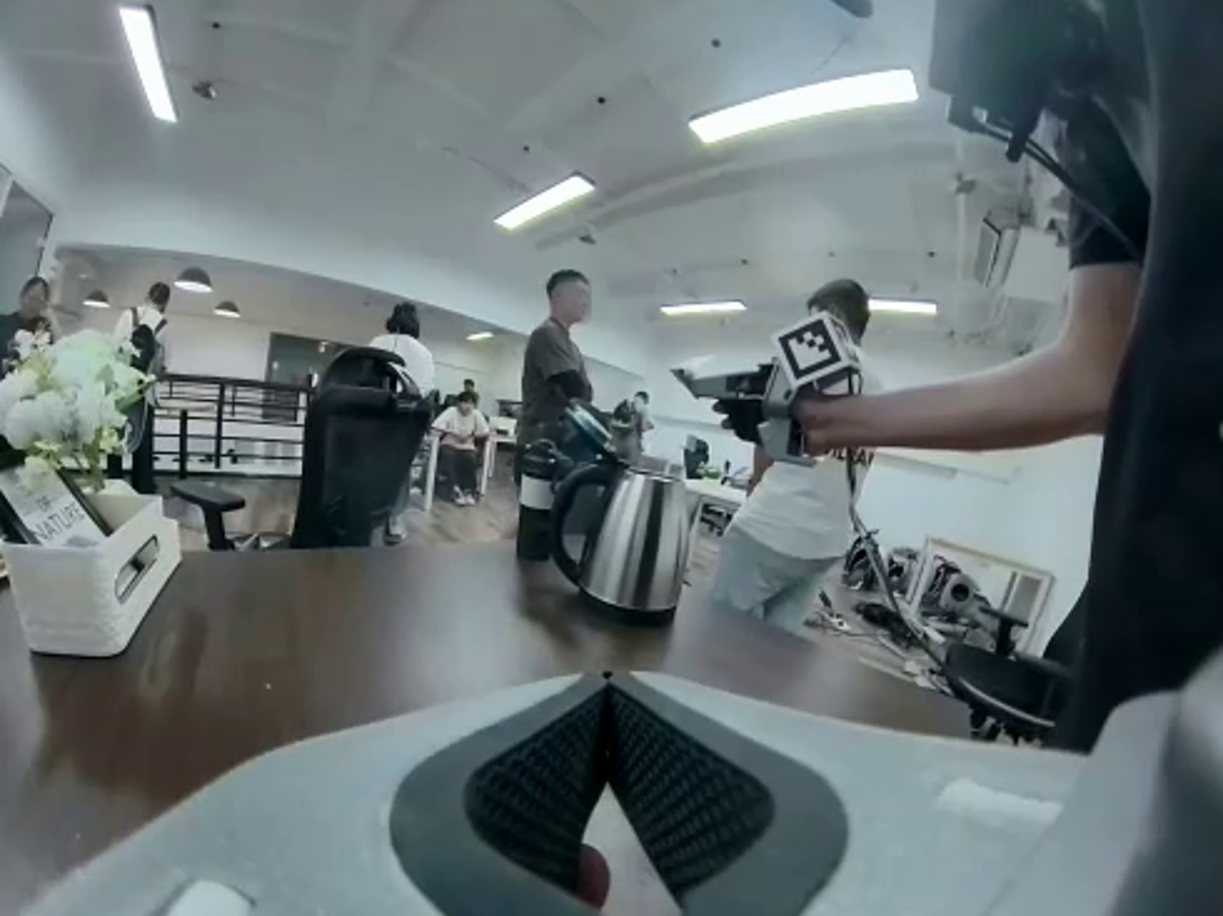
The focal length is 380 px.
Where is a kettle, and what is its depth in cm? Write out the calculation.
Pixel: (627, 575)
Endpoints: (598, 608), (641, 470)
Size in the image = sqrt((641 - 598)**2 + (608 - 470)**2) = 145 px
Real size ~ 20.1 cm
Depth = focal length * real size / size in the image = 380 * 20.1 / 145 = 52.7 cm
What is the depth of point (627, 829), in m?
0.20
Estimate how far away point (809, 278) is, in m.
3.89
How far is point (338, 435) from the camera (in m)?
0.74
